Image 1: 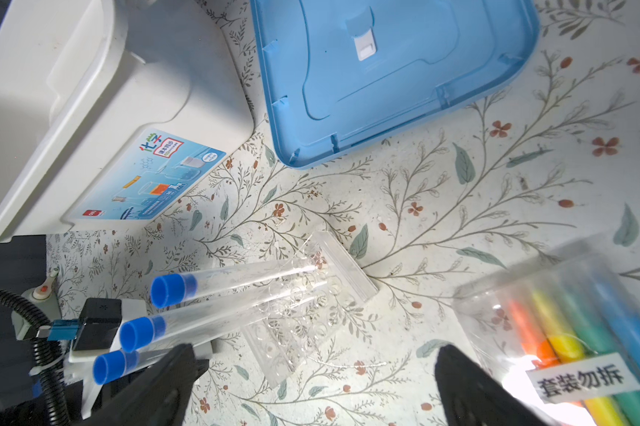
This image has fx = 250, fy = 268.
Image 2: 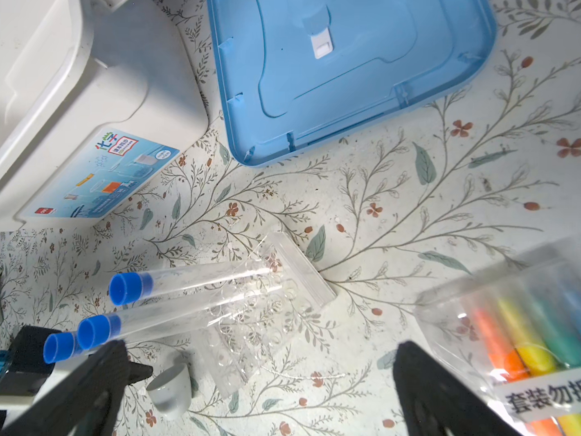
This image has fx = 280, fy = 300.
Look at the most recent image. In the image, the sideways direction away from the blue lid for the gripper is left.
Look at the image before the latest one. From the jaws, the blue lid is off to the left as seen in the photo.
